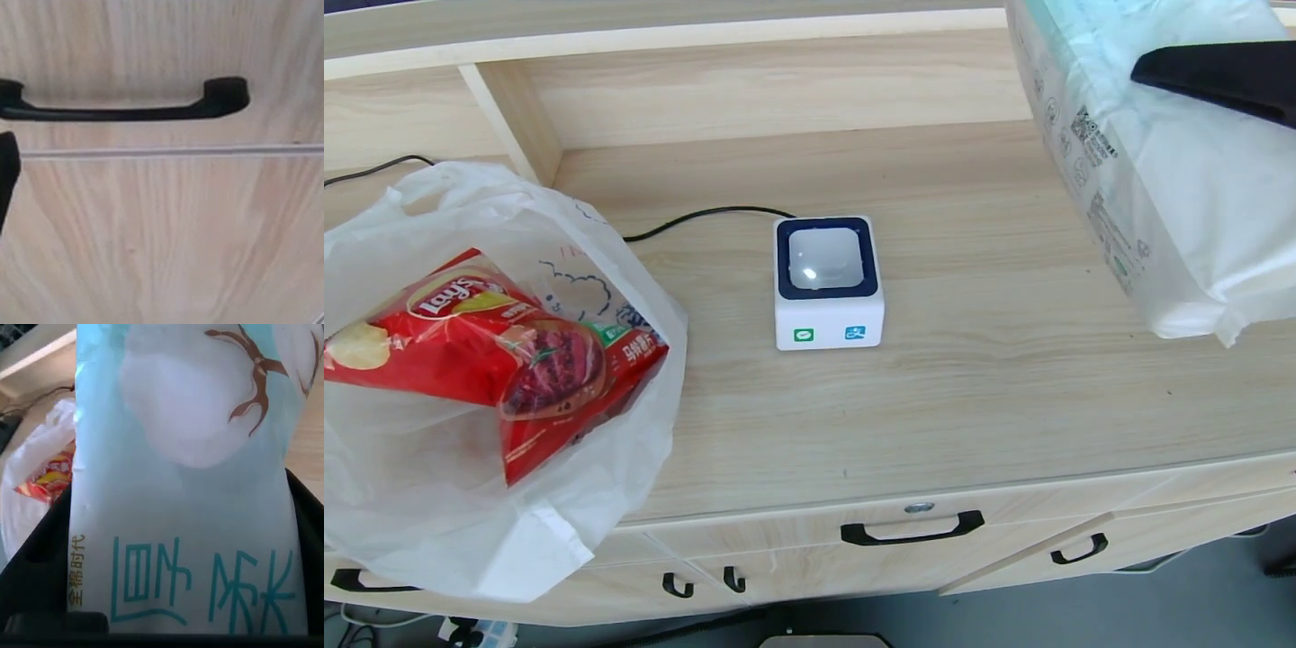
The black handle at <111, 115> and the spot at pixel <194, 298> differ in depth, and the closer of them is the black handle at <111, 115>.
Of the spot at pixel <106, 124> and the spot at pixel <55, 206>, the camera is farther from the spot at pixel <55, 206>.
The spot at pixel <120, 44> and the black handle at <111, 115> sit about 33 millimetres from each other.
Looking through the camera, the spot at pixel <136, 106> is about 287 millimetres away.
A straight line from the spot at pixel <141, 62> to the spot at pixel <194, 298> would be 380 millimetres long.
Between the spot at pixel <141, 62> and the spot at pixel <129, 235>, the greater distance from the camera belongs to the spot at pixel <129, 235>.
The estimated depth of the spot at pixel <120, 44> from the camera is 249 millimetres.
